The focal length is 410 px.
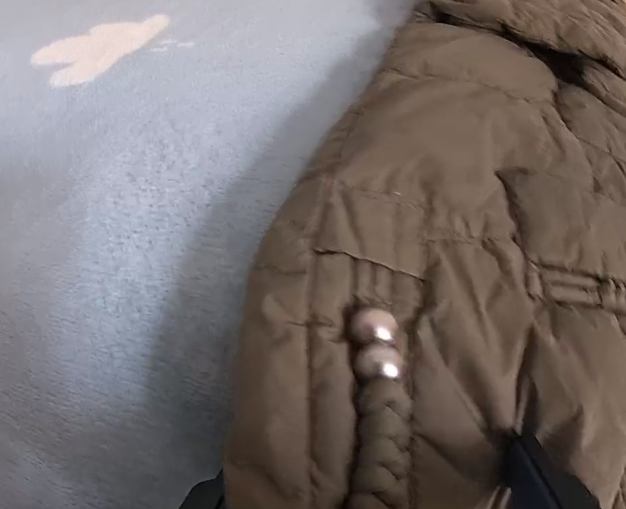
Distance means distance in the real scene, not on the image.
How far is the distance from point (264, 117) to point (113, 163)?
0.239 feet

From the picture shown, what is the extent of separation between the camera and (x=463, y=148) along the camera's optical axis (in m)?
0.146

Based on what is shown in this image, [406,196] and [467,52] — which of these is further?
[467,52]

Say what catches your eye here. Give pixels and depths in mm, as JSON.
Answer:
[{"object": "light blue fleece blanket", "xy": [59, 209], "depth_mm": 150}, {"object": "olive-brown quilted jacket", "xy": [527, 236], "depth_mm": 131}]

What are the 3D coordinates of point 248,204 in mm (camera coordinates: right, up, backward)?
(-26, 20, -160)

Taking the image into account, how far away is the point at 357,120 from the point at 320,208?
4.9 cm

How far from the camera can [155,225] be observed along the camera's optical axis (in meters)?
0.150

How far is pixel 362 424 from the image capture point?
0.095 meters

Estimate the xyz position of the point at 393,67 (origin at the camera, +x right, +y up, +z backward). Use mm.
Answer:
(34, 93, -184)

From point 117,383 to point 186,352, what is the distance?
1.01 inches

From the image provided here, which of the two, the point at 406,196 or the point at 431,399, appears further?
the point at 406,196

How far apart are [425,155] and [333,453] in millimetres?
103

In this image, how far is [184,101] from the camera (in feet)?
0.627

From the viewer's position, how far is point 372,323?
0.108 metres

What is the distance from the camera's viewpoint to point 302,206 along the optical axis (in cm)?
12.9

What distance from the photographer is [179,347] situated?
5.00 inches

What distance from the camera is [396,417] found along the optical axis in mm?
96

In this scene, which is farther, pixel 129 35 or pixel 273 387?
pixel 129 35
